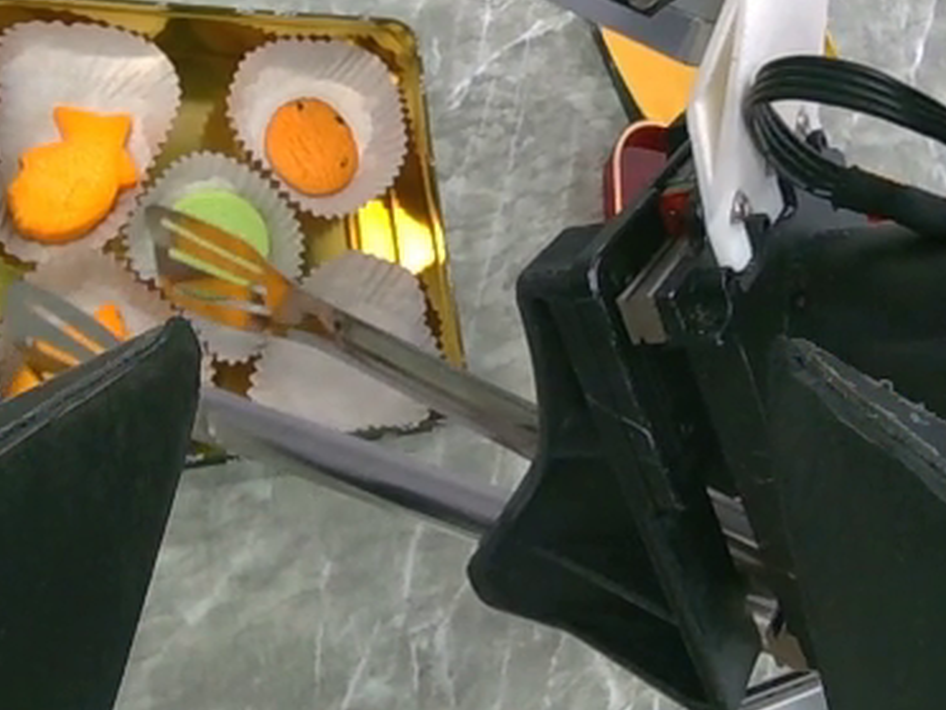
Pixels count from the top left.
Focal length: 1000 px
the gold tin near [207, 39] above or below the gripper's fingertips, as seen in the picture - above
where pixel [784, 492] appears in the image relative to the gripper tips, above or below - below
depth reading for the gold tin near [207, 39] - 40.3 cm
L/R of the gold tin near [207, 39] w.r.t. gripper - left
